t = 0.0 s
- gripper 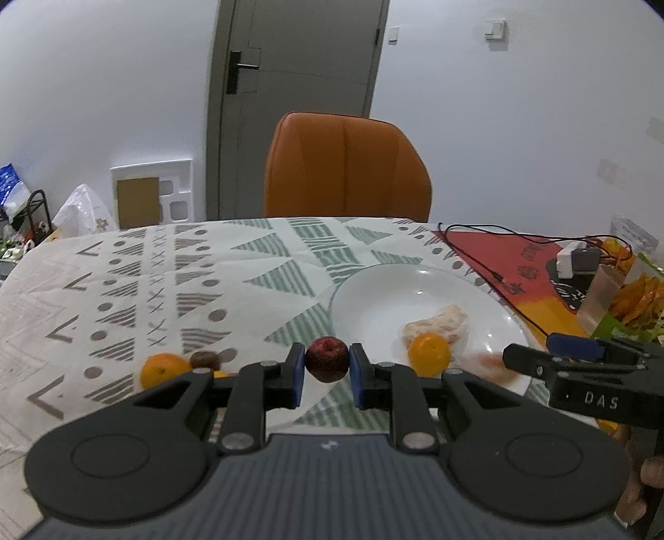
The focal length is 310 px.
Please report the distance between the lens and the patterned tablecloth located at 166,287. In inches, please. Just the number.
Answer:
12.0
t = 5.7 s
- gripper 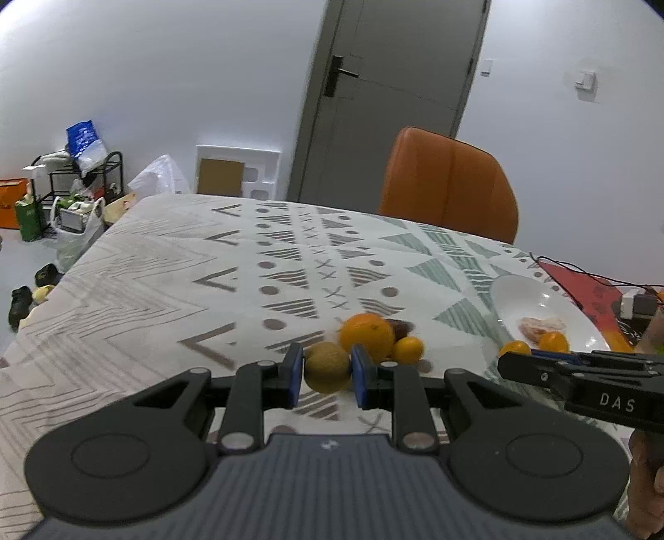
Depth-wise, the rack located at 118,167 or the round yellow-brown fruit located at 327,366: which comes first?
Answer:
round yellow-brown fruit
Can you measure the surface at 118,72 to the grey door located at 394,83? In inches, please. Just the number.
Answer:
60.4
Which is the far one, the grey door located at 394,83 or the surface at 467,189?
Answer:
grey door located at 394,83
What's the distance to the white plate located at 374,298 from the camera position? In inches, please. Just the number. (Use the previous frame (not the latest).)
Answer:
12.7
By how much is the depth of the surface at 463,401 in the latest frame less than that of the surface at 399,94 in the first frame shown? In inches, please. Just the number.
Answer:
49.4
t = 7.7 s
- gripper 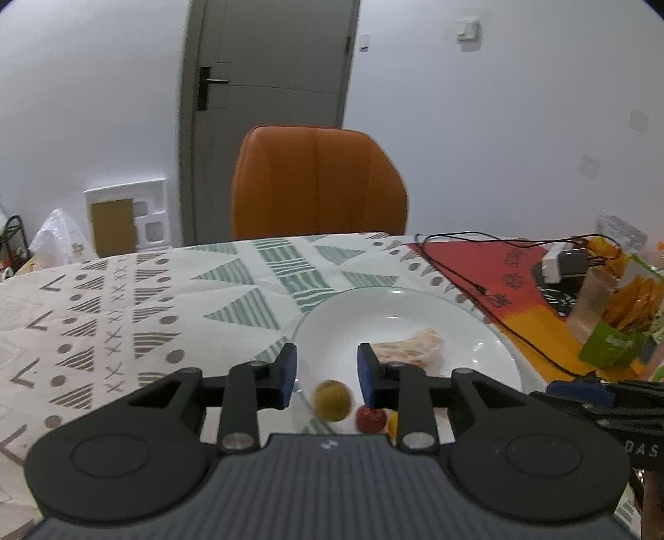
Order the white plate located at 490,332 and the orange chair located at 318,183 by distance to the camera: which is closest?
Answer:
white plate
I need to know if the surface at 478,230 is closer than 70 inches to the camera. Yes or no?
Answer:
Yes.
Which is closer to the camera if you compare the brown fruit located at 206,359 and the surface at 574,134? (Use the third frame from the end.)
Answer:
brown fruit located at 206,359
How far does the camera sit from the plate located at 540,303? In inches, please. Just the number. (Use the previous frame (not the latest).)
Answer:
13.9
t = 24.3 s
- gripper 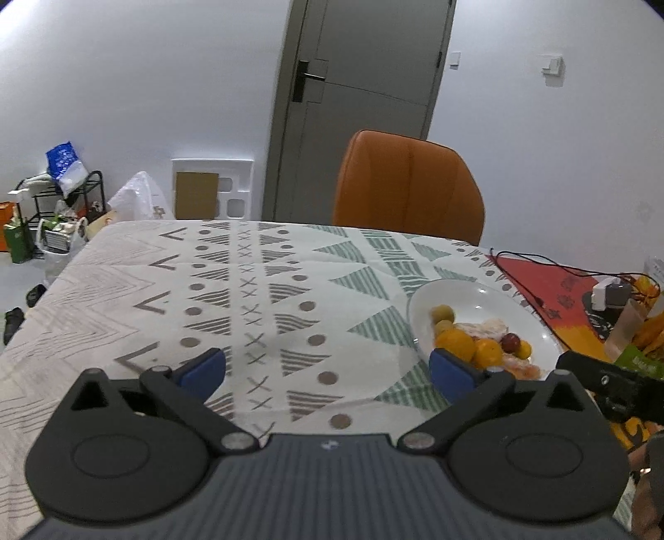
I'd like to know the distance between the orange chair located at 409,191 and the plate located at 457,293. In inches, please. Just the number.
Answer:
20.6
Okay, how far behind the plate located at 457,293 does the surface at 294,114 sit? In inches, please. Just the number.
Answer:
42.9
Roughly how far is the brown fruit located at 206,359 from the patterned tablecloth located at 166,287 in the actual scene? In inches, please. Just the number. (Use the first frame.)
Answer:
4.9
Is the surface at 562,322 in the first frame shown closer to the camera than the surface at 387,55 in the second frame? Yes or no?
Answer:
Yes.
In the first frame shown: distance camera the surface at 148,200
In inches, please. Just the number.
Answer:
54.8
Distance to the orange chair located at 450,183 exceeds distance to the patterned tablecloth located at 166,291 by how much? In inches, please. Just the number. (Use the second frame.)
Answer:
21.1
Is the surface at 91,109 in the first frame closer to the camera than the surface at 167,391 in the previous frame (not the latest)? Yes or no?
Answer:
No.
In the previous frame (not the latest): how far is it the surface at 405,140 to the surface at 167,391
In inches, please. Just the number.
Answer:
52.3
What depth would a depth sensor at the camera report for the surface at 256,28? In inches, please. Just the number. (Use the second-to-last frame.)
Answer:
44.9
